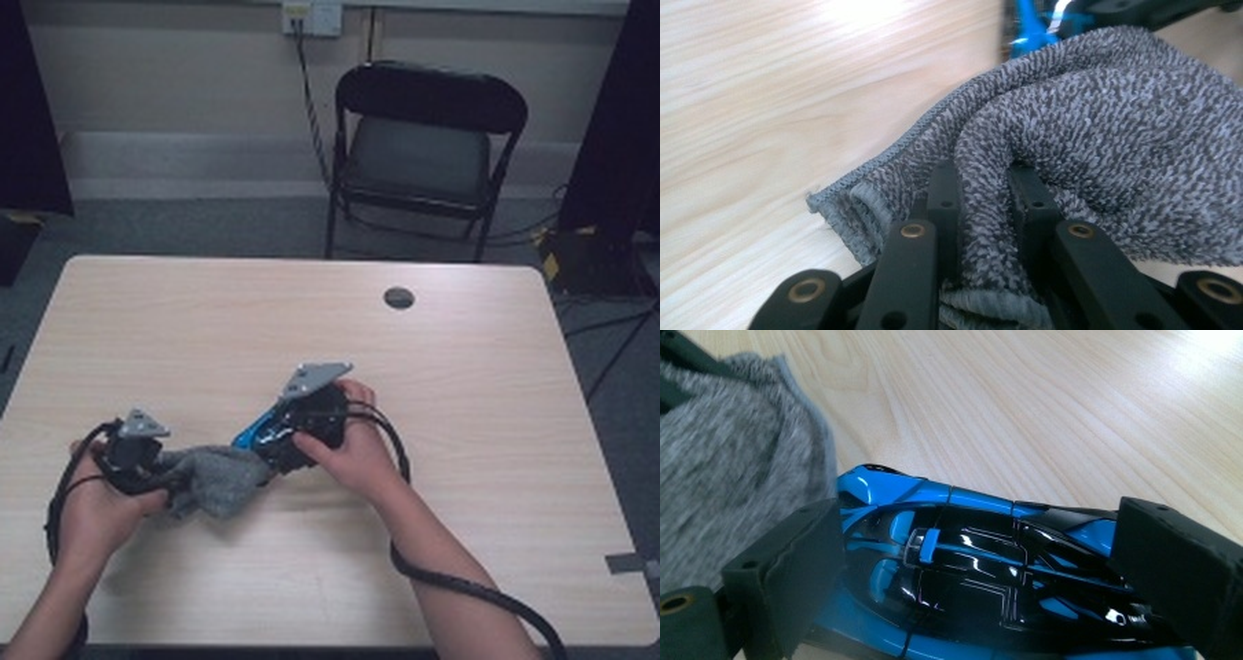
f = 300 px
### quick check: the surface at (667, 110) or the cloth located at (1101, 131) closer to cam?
The cloth located at (1101, 131).

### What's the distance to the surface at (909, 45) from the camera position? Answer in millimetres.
156 mm.

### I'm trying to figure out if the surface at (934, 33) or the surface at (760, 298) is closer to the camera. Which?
The surface at (760, 298).

